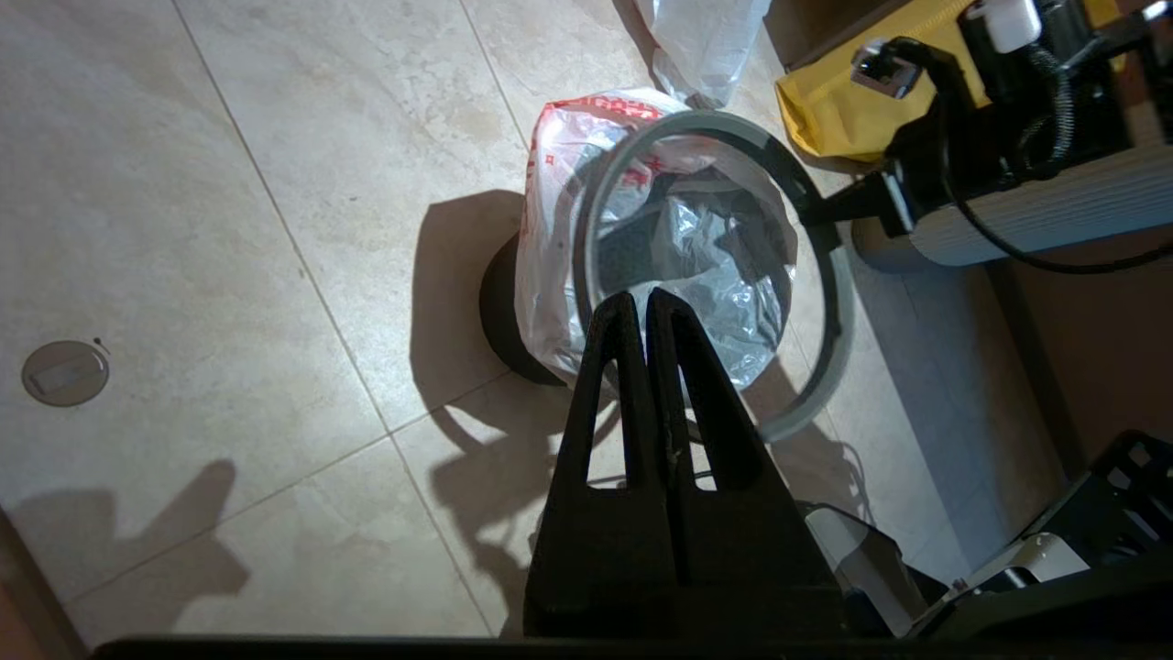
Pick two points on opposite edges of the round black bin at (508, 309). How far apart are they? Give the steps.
Physical span ≈ 15.6 cm
Opposite edges: (492, 258), (531, 382)
Span in pixels = √((531 − 492)² + (382 − 258)²) = 130 px
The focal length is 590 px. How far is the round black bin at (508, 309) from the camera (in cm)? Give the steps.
Distance = focal length × physical span ÷ span in pixels = 590 × 15.6 ÷ 130 = 70.8 cm
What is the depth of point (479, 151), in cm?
74.5
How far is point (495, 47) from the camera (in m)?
0.782
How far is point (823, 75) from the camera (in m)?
0.899
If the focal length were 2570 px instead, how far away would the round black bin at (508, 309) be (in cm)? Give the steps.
Distance = focal length × physical span ÷ span in pixels = 2570 × 15.6 ÷ 130 = 308.4 cm
